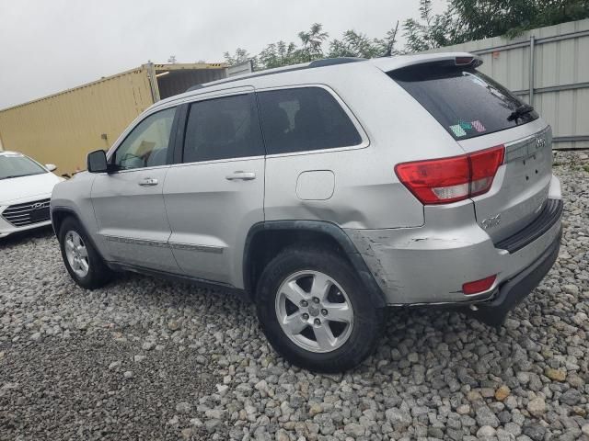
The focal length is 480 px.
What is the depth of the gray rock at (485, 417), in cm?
244.3
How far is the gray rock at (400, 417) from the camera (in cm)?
252.3
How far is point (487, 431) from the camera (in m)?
2.357
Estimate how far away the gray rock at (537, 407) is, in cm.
246.9
